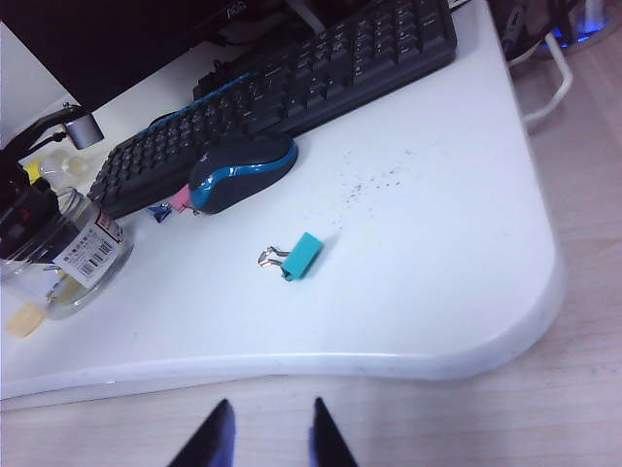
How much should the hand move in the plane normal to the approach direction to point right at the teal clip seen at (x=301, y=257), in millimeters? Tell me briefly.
Go 2 millimeters left and 57 millimeters down.
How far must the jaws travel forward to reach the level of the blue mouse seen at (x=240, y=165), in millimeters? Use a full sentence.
Along where the gripper points, the separation between its tips and the blue mouse seen at (x=240, y=165) is 252 millimeters.
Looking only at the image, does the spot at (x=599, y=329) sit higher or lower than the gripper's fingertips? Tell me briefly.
In the image, the spot at (x=599, y=329) appears higher than the gripper's fingertips.
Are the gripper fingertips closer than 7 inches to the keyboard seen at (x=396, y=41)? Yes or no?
no
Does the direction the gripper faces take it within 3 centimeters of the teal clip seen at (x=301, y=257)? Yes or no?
no
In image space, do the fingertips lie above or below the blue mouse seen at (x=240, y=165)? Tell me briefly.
The fingertips appear below the blue mouse seen at (x=240, y=165) in the photo.
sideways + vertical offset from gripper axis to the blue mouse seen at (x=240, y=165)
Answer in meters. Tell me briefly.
Shift 0.055 meters left and 0.052 meters down.
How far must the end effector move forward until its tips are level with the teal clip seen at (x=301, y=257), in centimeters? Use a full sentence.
Ignoring sideways offset, the teal clip seen at (x=301, y=257) is ahead of the fingertips along the gripper's axis by 13.8 centimeters.
